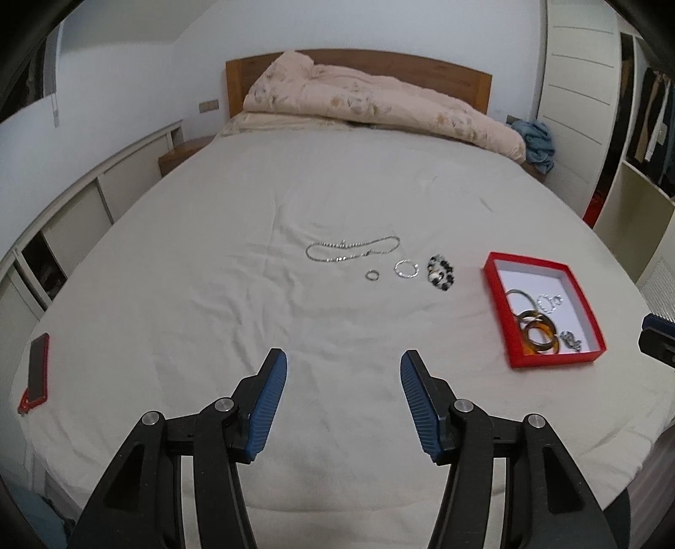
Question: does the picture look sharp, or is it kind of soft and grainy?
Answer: it's a bit soft and grainy, but the main objects are still easy to make out.

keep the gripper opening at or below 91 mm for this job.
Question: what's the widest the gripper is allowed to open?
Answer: 91 mm

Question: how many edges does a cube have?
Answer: 12 edges

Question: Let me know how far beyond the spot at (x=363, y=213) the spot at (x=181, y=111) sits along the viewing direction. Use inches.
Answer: 32.6

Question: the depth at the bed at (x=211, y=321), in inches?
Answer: 12.8

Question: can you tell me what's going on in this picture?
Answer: two gripper fingers reach over a bed with a pale sheet, where some jewelry is laid out next to a red box holding more pieces.

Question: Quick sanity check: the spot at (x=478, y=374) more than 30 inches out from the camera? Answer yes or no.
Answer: No

